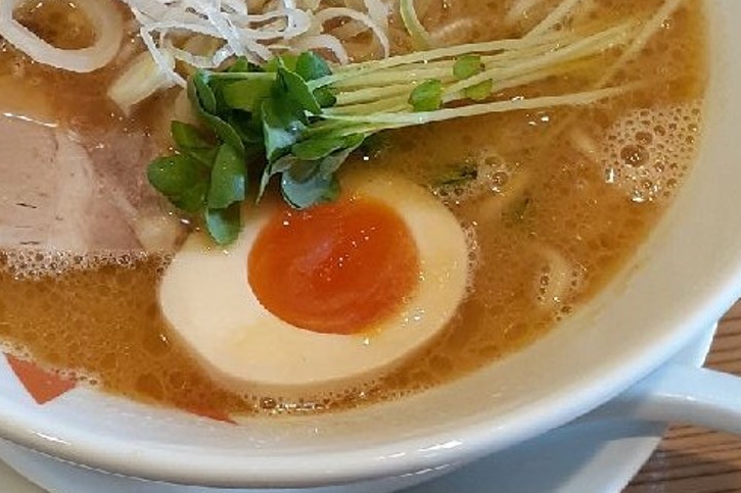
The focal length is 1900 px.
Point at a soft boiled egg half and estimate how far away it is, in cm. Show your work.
Position in the image: (319, 290)
Opposite edges: (173, 334), (465, 246)
Span in the image = sqrt((465 - 173)**2 + (334 - 246)**2) = 305 px
Actual span ~ 5.3 cm
Depth = focal length * actual span / span in the image = 1900 * 5.3 / 305 = 33.0 cm
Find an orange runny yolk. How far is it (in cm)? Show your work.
Position in the image: (333, 264)
Opposite edges: (247, 275), (417, 256)
Span in the image = sqrt((417 - 247)**2 + (275 - 256)**2) = 171 px
Actual span ~ 3.0 cm
Depth = focal length * actual span / span in the image = 1900 * 3.0 / 171 = 33.3 cm
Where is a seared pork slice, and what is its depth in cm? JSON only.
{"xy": [20, 183], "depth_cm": 34.3}
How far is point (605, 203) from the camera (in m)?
0.34
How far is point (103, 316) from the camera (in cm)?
32.9
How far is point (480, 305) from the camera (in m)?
0.33
